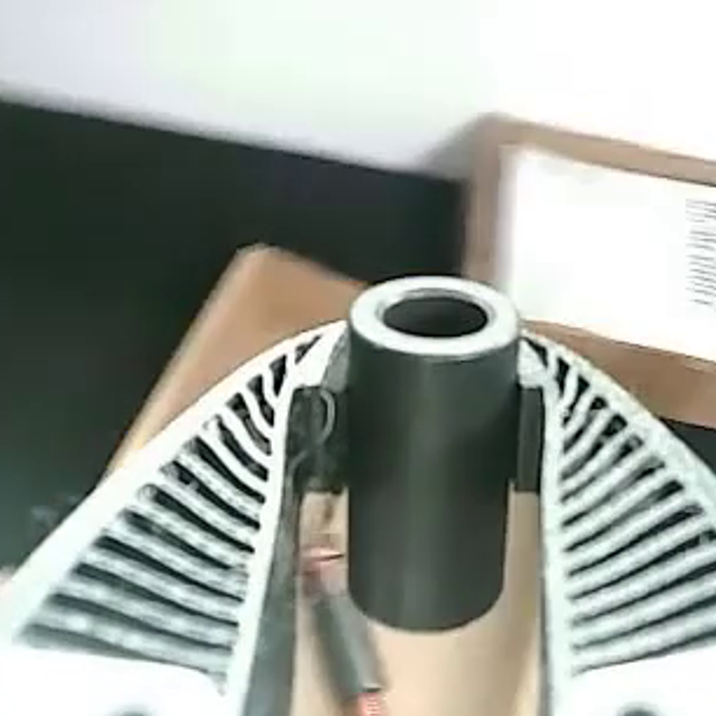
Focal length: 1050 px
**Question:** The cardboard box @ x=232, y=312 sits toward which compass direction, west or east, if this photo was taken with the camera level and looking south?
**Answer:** East.

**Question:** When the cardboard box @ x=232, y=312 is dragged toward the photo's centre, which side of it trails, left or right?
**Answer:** Left.

